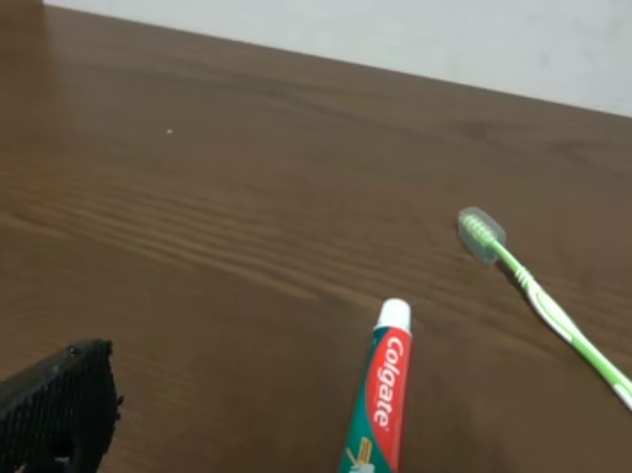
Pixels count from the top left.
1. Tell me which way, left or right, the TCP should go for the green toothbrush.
right
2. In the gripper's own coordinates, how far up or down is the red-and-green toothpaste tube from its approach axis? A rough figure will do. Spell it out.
down: fourteen centimetres
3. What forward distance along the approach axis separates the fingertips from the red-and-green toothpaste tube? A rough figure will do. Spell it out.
nine centimetres
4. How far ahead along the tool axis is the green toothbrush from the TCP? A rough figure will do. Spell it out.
twenty-four centimetres
